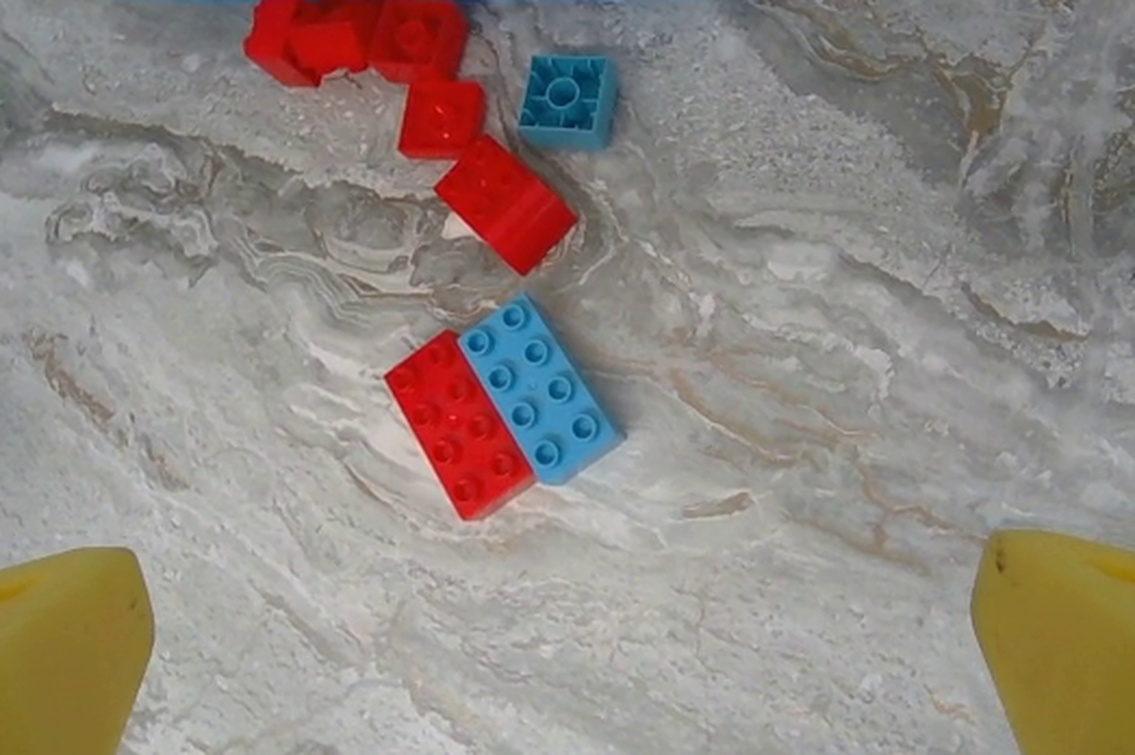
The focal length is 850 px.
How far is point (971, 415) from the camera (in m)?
0.278
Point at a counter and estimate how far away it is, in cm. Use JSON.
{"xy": [897, 348], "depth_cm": 29.0}
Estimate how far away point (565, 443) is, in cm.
29.5
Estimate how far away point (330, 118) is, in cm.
38.6
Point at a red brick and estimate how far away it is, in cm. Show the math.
Location: (458, 421)
Edge pixels: (415, 353), (503, 505)
Size in pixels = √((503 - 415)² + (505 - 353)²) = 176 px
Physical size ≈ 6.5 cm
Distance from the camera = focal length · physical size / size in pixels = 850 · 6.5 / 176 = 31.4 cm
